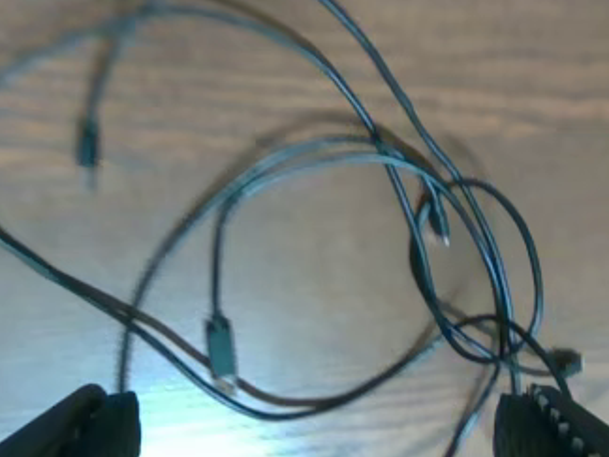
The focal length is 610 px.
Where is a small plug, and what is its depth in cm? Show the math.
Pixel: (222, 352)
Endpoints: (216, 314), (226, 393)
Size in the image = √((226 - 216)² + (393 - 314)²) = 80 px
Real size ≈ 4.6 cm
Depth = focal length · real size / size in the image = 610 · 4.6 / 80 = 35.1 cm
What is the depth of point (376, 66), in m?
0.380
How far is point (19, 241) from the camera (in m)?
0.318
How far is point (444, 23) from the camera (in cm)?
39.4
